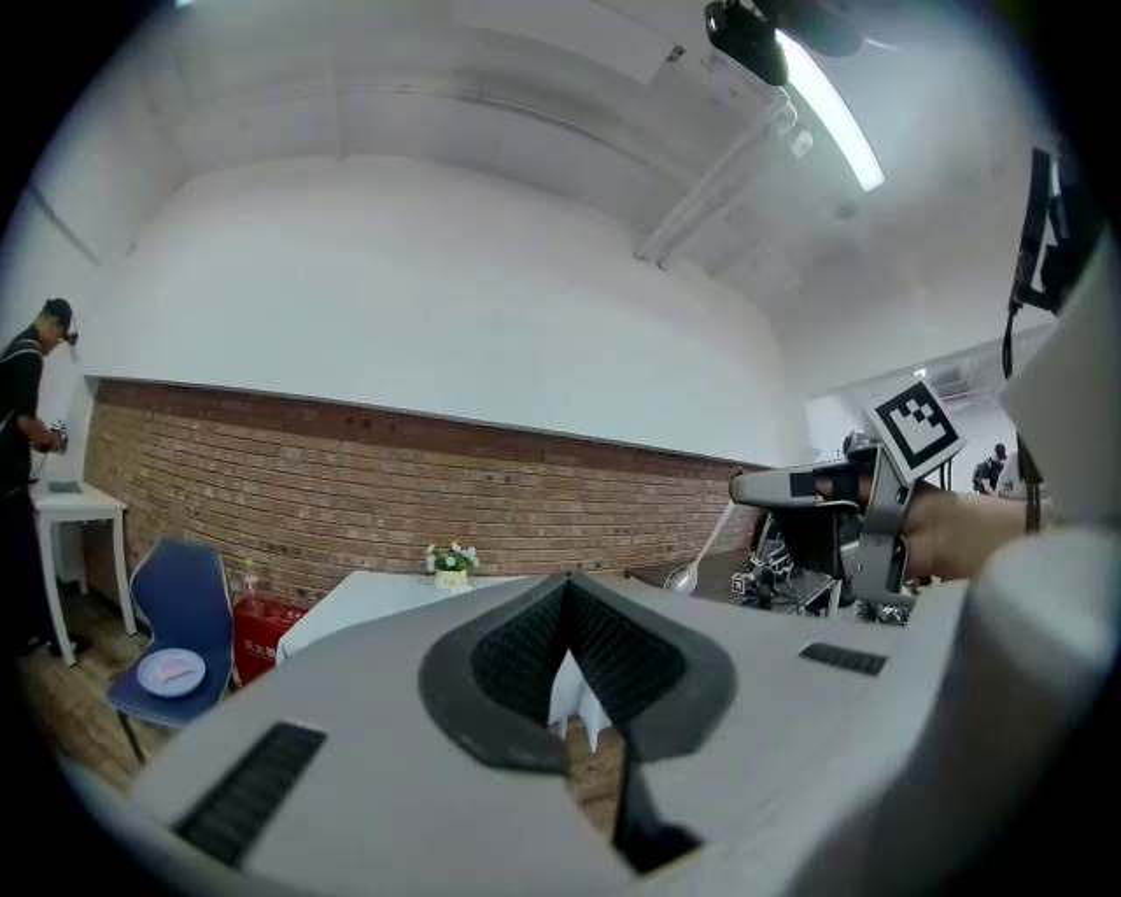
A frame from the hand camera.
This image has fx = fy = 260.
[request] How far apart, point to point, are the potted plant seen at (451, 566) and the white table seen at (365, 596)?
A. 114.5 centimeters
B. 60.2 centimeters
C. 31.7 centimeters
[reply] C
